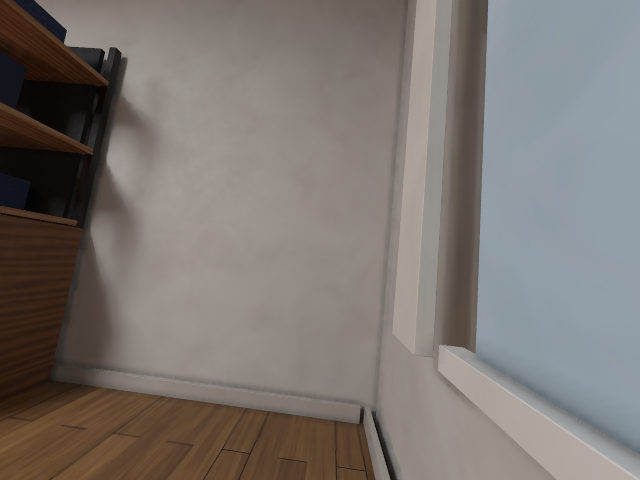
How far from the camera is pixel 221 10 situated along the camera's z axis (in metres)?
1.887

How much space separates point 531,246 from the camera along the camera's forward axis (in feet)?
1.131

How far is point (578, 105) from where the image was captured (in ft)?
0.972

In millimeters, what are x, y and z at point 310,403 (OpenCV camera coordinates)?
(-56, 956, 1486)

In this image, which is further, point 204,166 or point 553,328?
point 204,166

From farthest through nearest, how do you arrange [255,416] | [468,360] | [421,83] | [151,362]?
[151,362] → [255,416] → [421,83] → [468,360]

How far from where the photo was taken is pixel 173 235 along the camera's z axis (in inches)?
66.59

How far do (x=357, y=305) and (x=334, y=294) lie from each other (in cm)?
15.8

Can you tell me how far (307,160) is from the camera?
1.717 metres

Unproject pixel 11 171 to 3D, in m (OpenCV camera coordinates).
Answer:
(-2.076, -0.461, 1.710)

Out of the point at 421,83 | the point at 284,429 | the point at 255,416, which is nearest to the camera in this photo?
the point at 421,83

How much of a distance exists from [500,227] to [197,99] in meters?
2.062

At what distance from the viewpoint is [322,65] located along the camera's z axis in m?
1.798

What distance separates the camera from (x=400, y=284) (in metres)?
0.663

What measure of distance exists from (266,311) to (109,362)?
3.427ft

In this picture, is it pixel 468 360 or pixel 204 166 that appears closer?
pixel 468 360

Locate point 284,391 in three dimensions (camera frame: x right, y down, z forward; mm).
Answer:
(-216, 920, 1543)

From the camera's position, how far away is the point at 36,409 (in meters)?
1.283

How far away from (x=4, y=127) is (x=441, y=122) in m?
2.255

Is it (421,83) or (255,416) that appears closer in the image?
(421,83)

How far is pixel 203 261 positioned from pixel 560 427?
1.732m

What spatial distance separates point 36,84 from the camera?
70.23 inches

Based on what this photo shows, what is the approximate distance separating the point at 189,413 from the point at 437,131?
1.743 m
